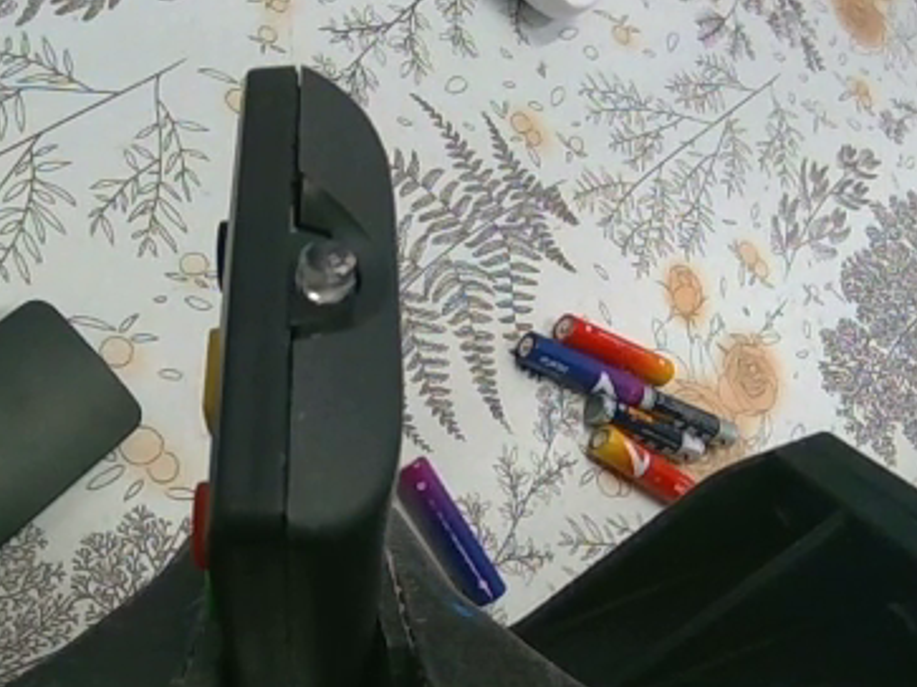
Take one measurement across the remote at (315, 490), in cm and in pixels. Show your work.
True size ≈ 1.2 cm
Endpoints: (211, 485), (390, 495)
Size in pixels = √((390 − 211)² + (495 − 485)²) = 179 px
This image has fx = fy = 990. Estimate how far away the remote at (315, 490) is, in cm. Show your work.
Depth = focal length × true size ÷ size in pixels = 990 × 1.2 ÷ 179 = 6.6 cm
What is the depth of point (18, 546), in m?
0.218
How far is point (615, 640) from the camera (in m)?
0.164
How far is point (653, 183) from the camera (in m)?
0.359
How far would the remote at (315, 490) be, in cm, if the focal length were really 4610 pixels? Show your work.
Depth = focal length × true size ÷ size in pixels = 4610 × 1.2 ÷ 179 = 30.9 cm
